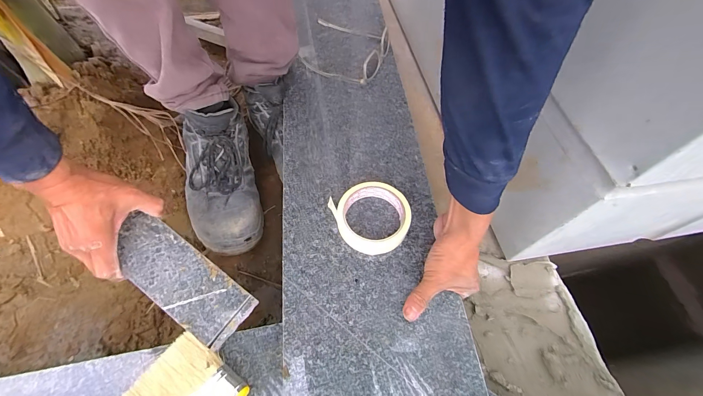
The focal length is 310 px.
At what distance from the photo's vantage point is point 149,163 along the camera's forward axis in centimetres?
56.4

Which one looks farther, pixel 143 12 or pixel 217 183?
pixel 217 183

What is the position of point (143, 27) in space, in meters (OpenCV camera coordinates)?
(-0.238, -0.195, 0.352)

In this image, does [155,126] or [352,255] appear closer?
[352,255]

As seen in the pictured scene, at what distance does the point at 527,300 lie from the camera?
42.1 centimetres

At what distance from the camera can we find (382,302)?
0.37 metres

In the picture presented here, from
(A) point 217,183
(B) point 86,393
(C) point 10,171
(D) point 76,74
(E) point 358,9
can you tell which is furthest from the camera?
(E) point 358,9

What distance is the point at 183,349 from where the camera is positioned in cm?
33.1

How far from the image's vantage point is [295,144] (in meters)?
0.48

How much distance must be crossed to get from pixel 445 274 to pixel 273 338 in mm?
214

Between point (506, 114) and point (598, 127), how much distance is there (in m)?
0.11

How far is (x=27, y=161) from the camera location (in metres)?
0.29

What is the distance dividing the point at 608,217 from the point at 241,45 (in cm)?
53.6

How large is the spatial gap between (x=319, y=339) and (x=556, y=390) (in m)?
0.29

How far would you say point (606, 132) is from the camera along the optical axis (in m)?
0.27

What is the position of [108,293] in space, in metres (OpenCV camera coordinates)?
(-0.375, 0.148, 0.475)

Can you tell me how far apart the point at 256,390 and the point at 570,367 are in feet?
1.23

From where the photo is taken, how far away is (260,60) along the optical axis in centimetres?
49.6

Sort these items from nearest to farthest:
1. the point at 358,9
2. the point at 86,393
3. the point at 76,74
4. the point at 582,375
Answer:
the point at 86,393 → the point at 582,375 → the point at 76,74 → the point at 358,9

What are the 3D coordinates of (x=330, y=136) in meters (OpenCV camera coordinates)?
(-0.034, -0.099, 0.495)

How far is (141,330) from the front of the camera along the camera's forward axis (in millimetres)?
462

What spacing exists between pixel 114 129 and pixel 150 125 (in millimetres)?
57
